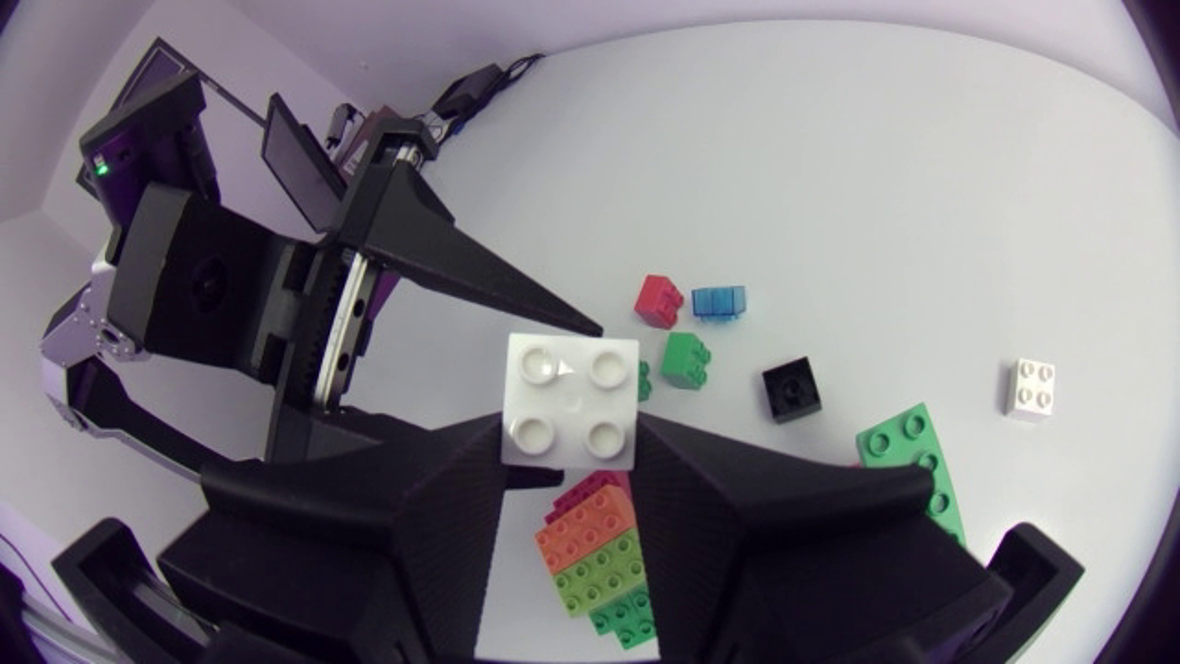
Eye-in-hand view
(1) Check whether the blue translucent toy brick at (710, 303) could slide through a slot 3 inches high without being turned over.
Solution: Yep
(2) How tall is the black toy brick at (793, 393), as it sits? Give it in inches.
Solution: 0.8 inches
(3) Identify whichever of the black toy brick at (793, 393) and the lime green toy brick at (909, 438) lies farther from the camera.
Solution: The black toy brick
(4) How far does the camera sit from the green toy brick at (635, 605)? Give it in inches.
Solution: 7.7 inches
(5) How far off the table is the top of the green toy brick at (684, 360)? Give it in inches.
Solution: 1.2 inches
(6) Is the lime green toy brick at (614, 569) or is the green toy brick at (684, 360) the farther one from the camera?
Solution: The green toy brick
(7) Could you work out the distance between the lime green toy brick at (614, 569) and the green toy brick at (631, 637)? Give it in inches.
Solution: 2.3 inches
